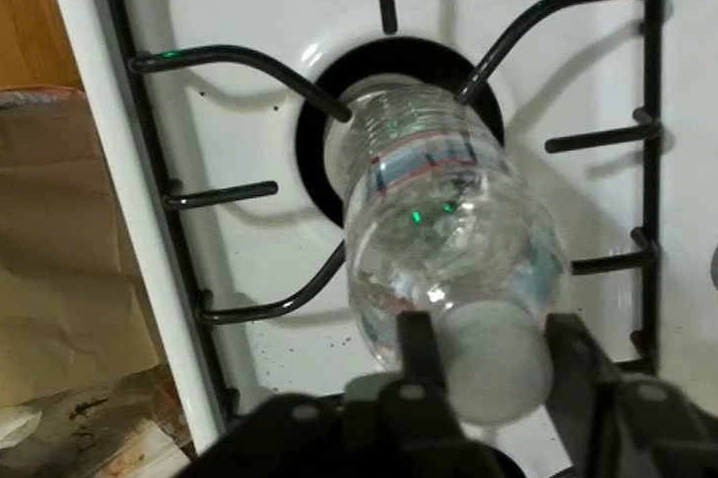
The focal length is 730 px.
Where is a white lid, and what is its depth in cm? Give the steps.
Location: (491, 342)
Edges: (482, 300), (509, 421)
Span in the image = sqrt((509 - 482)^2 + (421 - 300)^2) = 124 px
Physical span: about 2.8 cm
Depth = focal length * physical span / span in the image = 730 * 2.8 / 124 = 16.5 cm
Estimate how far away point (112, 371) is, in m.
0.486
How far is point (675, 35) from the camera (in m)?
0.321
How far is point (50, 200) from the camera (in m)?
0.597
